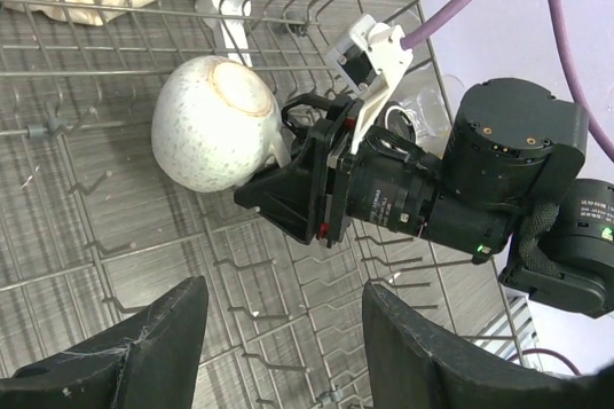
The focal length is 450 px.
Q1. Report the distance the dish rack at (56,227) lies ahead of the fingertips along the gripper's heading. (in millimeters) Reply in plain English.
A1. Along the tool axis, the dish rack at (56,227) sits beyond the tool tip by 154 mm.

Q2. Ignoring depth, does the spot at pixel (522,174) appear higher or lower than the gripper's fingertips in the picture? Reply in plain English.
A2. In the picture, the spot at pixel (522,174) appears higher than the gripper's fingertips.

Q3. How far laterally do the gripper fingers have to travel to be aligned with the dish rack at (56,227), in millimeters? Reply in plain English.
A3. In the left-right direction, the dish rack at (56,227) is displaced from the claw by 188 mm left.

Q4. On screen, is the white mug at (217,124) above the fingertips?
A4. Yes.

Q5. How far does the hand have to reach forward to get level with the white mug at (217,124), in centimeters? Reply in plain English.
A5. Along the gripper's pointing direction, the white mug at (217,124) lies ahead of the fingertips by 18 cm.

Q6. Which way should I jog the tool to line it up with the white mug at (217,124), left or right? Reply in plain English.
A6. The white mug at (217,124) lies to the gripper's left.

